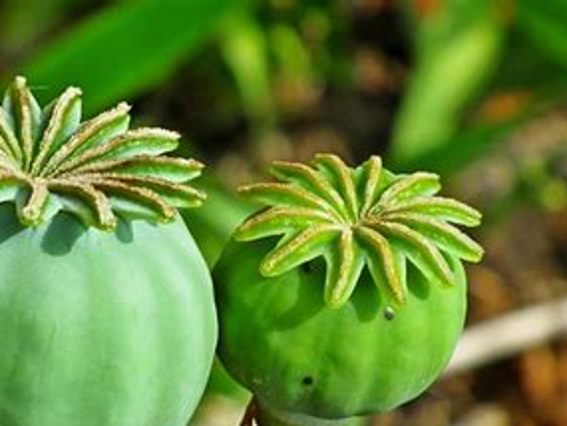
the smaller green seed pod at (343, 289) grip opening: 0.030 m
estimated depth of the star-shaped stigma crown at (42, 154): 0.304 m
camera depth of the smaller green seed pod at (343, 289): 0.314 m
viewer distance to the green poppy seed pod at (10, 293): 0.293 m
